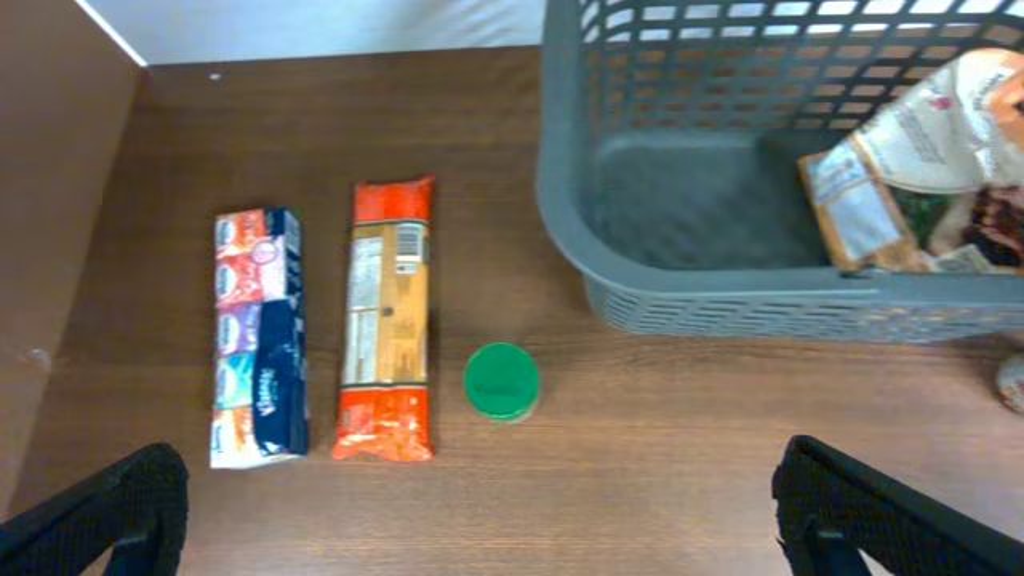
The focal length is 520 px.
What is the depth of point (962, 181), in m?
0.411
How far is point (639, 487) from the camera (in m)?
0.492
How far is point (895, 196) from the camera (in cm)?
44.6
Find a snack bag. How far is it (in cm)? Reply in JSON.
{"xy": [381, 399], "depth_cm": 50.8}
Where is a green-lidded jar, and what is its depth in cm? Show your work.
Location: (503, 378)
Endpoints: (501, 343), (501, 421)
Span in the image = 421 - 343 = 78 px
Physical span ≈ 6.7 cm
Depth = focal length · physical span / span in the image = 520 · 6.7 / 78 = 44.7 cm
